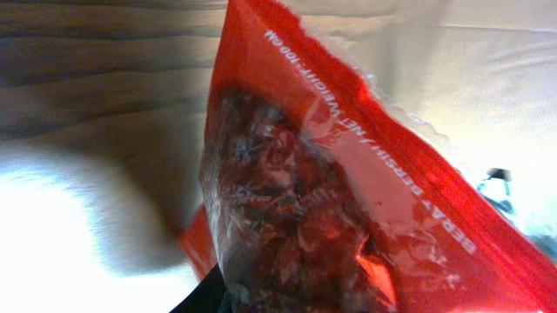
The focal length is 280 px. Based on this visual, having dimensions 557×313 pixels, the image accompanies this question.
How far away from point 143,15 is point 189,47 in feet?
0.07

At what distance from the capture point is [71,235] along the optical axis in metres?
0.10

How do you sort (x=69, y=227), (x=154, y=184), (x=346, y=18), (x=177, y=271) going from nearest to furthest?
(x=69, y=227)
(x=154, y=184)
(x=177, y=271)
(x=346, y=18)

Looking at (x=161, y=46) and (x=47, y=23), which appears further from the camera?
(x=161, y=46)

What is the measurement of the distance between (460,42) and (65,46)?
79.2cm

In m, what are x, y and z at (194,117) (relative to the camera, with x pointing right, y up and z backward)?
(-0.040, 0.018, -0.132)

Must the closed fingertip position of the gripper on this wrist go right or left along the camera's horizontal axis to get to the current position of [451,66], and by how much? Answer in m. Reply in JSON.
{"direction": "right", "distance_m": 0.417}

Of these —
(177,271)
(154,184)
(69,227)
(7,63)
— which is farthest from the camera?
(177,271)

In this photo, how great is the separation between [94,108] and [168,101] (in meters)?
0.03

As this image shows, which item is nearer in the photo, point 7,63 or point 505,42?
point 7,63

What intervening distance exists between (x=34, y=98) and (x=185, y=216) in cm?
8.4

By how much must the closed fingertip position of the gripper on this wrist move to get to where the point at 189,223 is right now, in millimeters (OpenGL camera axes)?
(-48, -1, -55)

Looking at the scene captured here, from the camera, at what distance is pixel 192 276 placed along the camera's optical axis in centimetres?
16.6

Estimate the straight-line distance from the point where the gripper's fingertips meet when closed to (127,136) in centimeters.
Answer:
7.2

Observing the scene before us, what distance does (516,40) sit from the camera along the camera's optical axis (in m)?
0.66

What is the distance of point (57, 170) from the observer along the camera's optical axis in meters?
0.09

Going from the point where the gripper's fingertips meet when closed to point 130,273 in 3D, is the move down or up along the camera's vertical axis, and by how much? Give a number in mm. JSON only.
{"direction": "down", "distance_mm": 20}

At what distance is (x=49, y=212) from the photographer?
3.66 inches

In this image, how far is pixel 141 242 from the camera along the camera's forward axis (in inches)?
5.02

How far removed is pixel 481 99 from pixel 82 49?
878 mm

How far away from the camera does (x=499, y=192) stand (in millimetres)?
387

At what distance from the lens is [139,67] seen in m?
0.10

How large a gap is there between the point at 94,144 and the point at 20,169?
0.069 ft

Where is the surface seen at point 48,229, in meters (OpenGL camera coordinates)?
(-0.078, -0.024, -0.094)

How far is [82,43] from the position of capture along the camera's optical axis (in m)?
0.09

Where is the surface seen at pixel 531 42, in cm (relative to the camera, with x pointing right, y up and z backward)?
(59.0, 27.1, -65.9)
